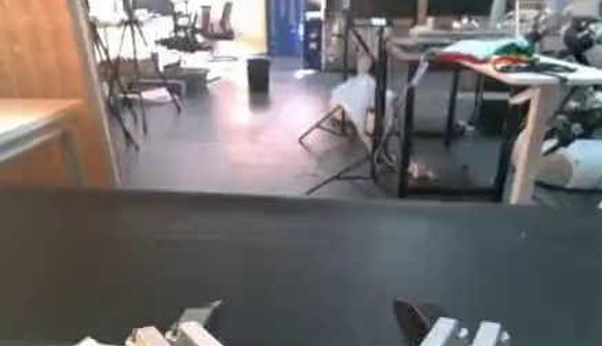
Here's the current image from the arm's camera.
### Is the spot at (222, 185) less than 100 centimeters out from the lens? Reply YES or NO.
NO.

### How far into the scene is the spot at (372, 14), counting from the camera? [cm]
Looks like 222.8 centimeters.

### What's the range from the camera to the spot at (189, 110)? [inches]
Maybe 182.6 inches.

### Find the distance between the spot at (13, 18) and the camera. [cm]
136.7 centimeters or so.

